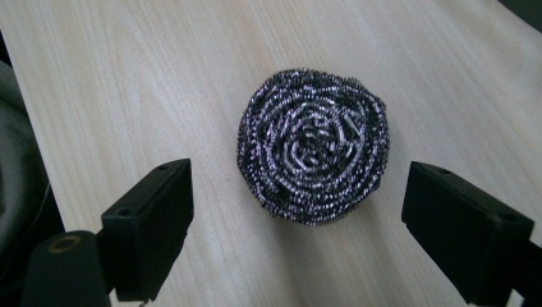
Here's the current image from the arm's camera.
Input: The spot at pixel (182, 127) from the scourer at pixel (312, 154), distance?
(A) 43 millimeters
(B) 78 millimeters
Output: B
Input: The spot at pixel (294, 188) from the spot at pixel (145, 256), distance?
(A) 29 millimeters
(B) 51 millimeters
Output: B
Input: The spot at pixel (286, 275) from the spot at pixel (423, 67), distance?
(A) 118 millimeters
(B) 229 millimeters
Output: A
